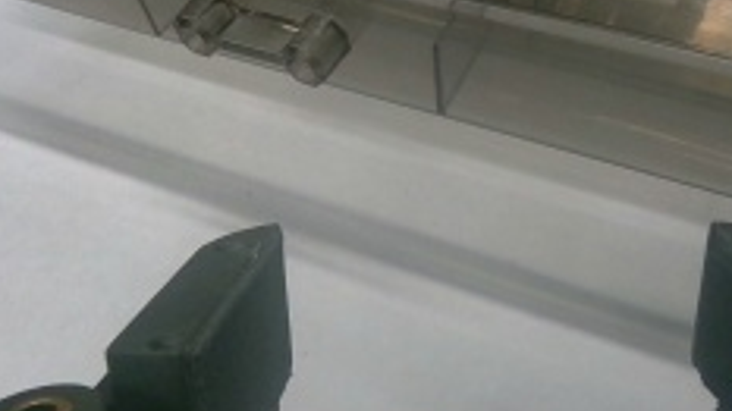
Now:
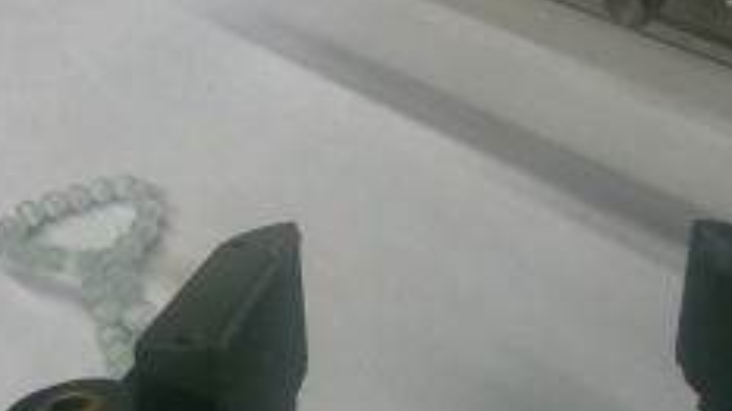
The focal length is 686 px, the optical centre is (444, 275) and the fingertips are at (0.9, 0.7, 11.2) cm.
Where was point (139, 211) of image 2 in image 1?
out of view
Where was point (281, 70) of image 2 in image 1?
out of view
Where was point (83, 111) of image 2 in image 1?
out of view
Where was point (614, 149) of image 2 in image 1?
[274, 167]
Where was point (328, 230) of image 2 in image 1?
[4, 275]
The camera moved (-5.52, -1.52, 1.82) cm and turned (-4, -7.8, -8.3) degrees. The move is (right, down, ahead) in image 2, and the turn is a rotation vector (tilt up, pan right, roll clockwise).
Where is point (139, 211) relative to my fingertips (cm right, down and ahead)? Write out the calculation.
Match in image 1: out of view, so can't triangulate
Estimated depth ≈ 15.9 cm
Right of the camera = (x - centre x) * depth / focal length = (139 - 444) * 15.9 / 686 = -7.1 cm
Down from the camera = (y - centre y) * depth / focal length = (211 - 275) * 15.9 / 686 = -1.5 cm
From the fingertips = (right, down, depth) - fingertips = (-7.1, -1.5, 15.9) - (0.9, 0.7, 11.2) = (-8.0, -2.2, 4.7) cm
Would closing now pinch that exact spot? no
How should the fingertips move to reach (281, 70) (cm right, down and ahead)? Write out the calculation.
Match in image 1: out of view, so can't triangulate
Estimated depth ≈ 18.5 cm
Right of the camera = (x - centre x) * depth / focal length = (281 - 444) * 18.5 / 686 = -4.4 cm
Down from the camera = (y - centre y) * depth / focal length = (70 - 275) * 18.5 / 686 = -5.5 cm
From the fingertips = (right, down, depth) - fingertips = (-4.4, -5.5, 18.5) - (0.9, 0.7, 11.2) = (-5.3, -6.2, 7.3) cm
Would closing now pinch that exact spot? no
